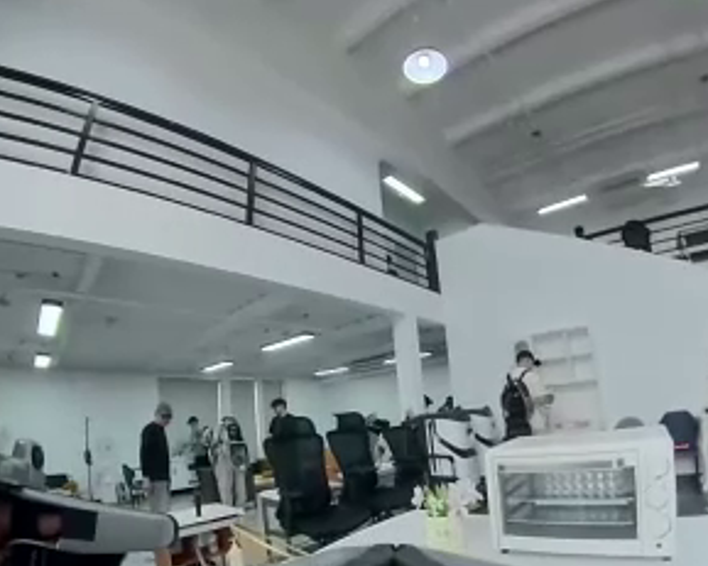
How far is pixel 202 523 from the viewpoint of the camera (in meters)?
2.091

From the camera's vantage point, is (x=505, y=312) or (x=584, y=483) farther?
(x=505, y=312)

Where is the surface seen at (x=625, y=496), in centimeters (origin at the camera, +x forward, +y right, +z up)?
(55.6, 56.3, -41.7)

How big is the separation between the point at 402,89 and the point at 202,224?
15.279 ft

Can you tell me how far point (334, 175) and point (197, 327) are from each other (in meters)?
2.676

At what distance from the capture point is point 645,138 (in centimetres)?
610.2

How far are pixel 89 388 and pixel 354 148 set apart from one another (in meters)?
6.030

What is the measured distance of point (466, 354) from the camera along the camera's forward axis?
471.5cm

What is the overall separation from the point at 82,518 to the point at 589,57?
7.353m

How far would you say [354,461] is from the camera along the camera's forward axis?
274.8 centimetres

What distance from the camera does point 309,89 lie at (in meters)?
4.864

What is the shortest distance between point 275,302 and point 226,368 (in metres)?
2.926

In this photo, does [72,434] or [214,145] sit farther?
[72,434]

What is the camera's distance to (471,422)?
3.814 m

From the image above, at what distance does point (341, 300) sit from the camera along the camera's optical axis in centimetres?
389.5

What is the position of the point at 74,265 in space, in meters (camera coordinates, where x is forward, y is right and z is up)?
(2.942, -2.443, 0.250)

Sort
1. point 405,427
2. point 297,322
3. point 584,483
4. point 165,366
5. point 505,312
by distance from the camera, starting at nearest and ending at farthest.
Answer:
point 584,483, point 405,427, point 505,312, point 297,322, point 165,366

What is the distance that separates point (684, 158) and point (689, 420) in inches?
256.46

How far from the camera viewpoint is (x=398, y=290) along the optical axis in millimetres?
4545

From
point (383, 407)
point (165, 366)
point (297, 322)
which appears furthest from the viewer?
point (383, 407)

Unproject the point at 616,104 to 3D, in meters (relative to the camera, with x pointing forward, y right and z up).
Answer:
(5.639, 4.524, 3.453)

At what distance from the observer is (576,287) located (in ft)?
12.924

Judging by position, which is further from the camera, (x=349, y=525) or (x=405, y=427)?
(x=405, y=427)
